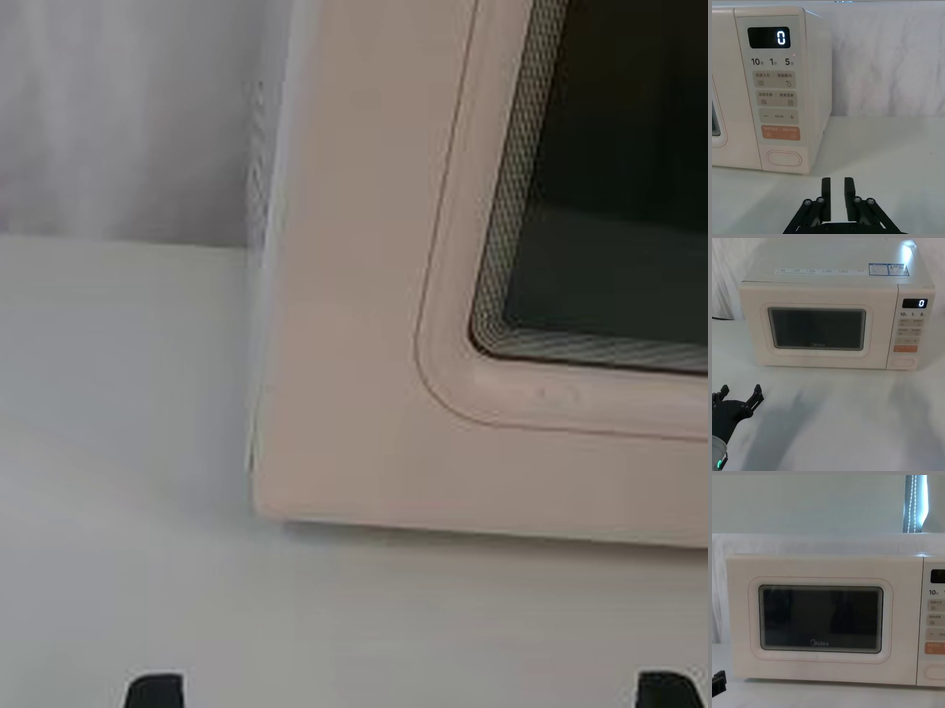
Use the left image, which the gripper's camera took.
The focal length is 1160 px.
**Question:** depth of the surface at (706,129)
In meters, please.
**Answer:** 0.301 meters.

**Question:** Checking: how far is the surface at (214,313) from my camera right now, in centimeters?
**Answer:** 49.6 centimeters.

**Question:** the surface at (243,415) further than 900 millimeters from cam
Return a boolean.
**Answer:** False

